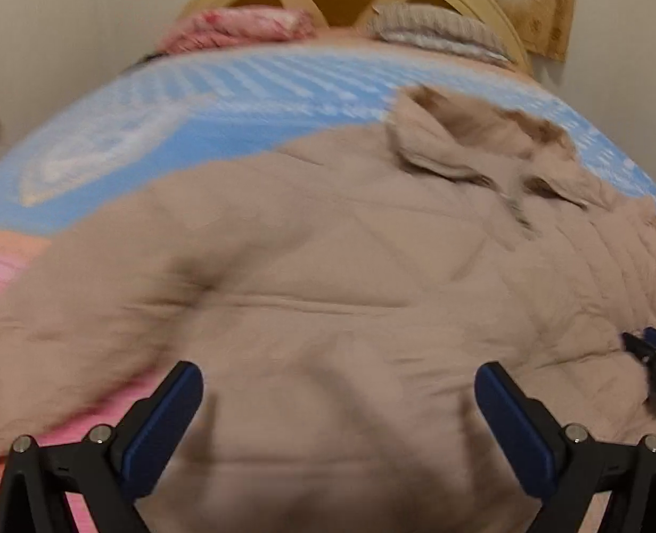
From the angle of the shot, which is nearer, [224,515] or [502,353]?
[224,515]

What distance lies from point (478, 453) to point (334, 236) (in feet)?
0.480

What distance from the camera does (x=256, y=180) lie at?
0.243 metres

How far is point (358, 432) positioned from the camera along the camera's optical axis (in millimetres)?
119

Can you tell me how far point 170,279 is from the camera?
0.582 ft

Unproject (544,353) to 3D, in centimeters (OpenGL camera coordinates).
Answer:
(11.9, -4.8, -14.6)

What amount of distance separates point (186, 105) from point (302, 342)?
1.730ft

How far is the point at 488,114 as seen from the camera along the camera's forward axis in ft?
1.138

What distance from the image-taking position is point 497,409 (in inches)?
3.39

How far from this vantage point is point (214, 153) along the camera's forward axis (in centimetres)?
35.2

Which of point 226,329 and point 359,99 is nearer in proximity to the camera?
point 226,329

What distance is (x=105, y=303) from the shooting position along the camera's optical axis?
17.1cm

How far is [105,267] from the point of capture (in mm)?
185

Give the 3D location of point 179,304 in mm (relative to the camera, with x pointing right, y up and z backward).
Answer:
(-87, -22, -175)

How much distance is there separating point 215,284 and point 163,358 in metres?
0.055

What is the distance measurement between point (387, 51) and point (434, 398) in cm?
109.3

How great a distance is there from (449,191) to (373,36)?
120.2 cm

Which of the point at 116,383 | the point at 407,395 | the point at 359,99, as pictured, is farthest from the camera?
the point at 359,99

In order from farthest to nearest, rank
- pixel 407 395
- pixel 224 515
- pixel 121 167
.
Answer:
pixel 121 167 → pixel 407 395 → pixel 224 515

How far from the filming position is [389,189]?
0.249 meters

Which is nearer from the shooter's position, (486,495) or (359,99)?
(486,495)

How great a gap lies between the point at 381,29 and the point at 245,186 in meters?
1.245

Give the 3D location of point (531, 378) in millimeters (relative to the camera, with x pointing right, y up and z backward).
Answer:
(104, -57, -135)
